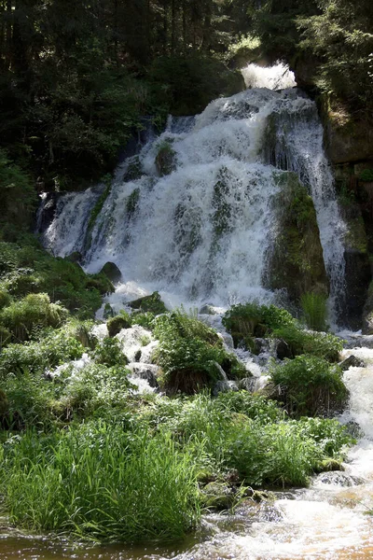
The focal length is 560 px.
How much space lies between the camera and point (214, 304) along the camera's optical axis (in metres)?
14.8

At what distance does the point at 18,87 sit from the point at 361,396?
60.3ft

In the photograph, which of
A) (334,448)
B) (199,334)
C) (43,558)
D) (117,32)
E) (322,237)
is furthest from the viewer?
(117,32)

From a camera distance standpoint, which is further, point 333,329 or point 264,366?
point 333,329

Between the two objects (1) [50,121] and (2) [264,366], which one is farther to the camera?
(1) [50,121]

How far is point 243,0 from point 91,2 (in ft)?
48.1

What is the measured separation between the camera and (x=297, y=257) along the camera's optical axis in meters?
15.0

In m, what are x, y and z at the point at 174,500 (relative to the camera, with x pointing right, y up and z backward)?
(-0.10, -1.80, -4.54)

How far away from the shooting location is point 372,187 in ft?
57.4

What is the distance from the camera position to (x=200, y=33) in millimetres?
32781

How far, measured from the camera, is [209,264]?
16.0 meters

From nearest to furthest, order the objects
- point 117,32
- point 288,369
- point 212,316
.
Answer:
1. point 288,369
2. point 212,316
3. point 117,32

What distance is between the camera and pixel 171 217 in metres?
17.6

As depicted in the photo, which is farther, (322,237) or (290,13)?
(290,13)

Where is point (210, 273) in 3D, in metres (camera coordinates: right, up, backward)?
(0.68, 0.17, -15.80)

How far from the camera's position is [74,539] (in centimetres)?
436

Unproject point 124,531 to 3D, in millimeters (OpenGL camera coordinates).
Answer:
(-497, -2016, -4453)

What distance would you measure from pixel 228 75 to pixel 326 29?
1124 cm

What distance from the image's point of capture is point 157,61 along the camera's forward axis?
2748 centimetres

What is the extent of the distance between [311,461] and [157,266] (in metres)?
10.9

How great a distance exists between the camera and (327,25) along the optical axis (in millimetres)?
17438

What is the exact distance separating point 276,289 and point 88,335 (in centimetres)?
621

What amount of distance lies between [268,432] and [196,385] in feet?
7.43
